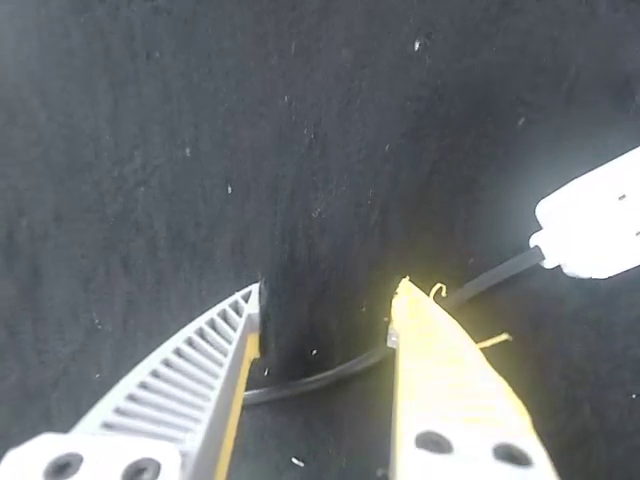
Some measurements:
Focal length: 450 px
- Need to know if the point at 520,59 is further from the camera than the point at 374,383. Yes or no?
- yes
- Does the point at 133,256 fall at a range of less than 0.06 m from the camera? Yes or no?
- no
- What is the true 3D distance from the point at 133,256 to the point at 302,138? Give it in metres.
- 0.067 m
